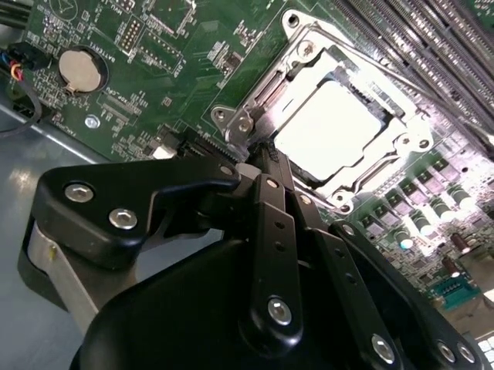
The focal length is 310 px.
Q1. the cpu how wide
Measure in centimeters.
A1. 4.3 centimetres.

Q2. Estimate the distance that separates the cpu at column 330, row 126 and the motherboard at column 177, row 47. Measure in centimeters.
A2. 8.4 centimetres.

